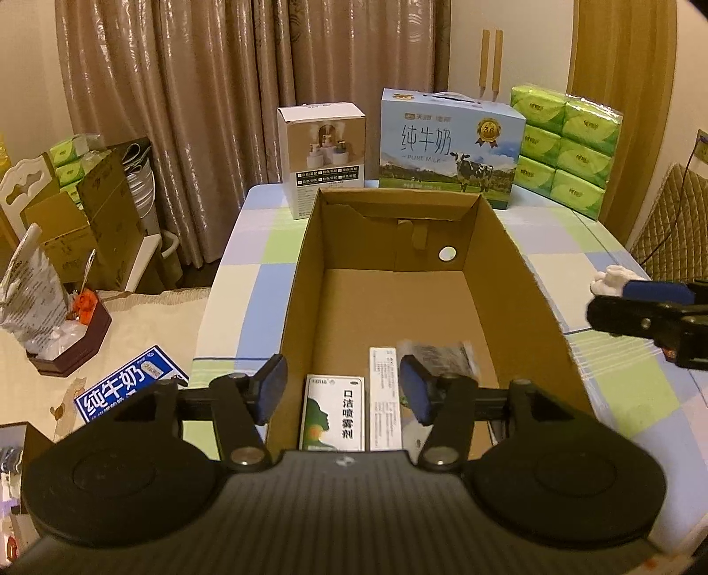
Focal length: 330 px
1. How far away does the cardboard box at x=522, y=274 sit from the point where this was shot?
roughly 287 mm
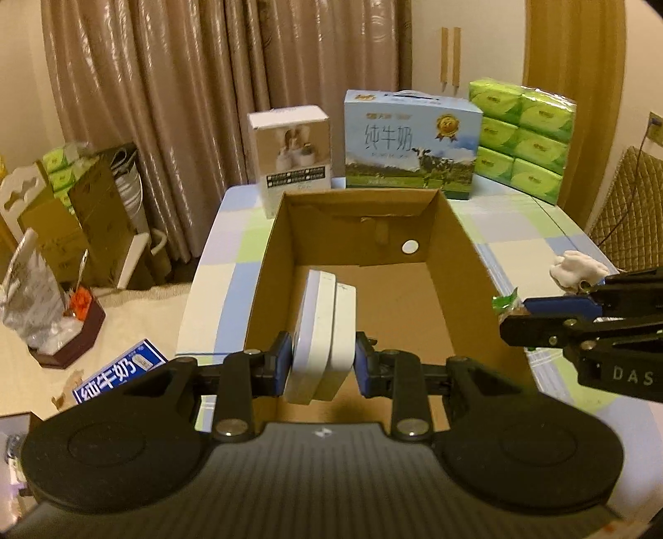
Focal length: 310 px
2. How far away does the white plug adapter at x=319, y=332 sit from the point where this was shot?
roughly 141 mm
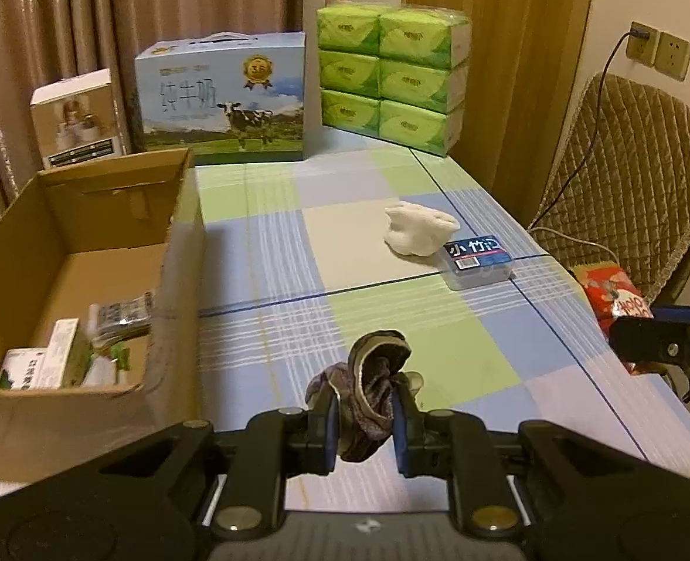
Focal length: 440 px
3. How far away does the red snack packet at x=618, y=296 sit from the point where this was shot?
roughly 184 mm
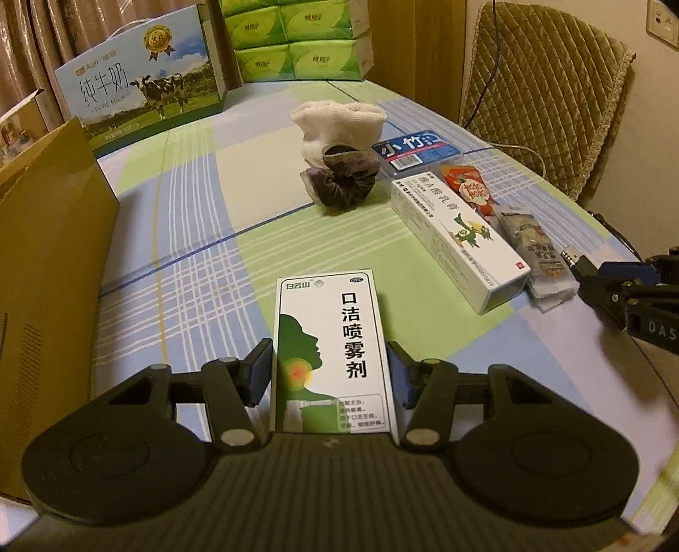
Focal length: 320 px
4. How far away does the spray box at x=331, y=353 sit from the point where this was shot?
roughly 148 mm
